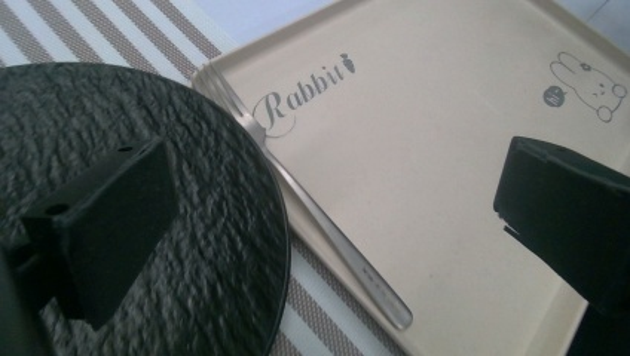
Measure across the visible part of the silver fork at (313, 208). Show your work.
Actual size ≈ 19.2 cm
Opposite edges: (199, 71), (410, 323)
Size in the image = √((410 - 199)² + (323 - 71)²) = 329 px
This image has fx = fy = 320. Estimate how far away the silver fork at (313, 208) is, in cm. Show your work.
Distance = focal length × actual size / size in the image = 320 × 19.2 / 329 = 18.7 cm
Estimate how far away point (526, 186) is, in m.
0.079
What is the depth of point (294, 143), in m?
0.209
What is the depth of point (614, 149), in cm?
27.4
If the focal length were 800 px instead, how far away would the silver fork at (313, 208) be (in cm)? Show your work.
Distance = focal length × actual size / size in the image = 800 × 19.2 / 329 = 46.7 cm
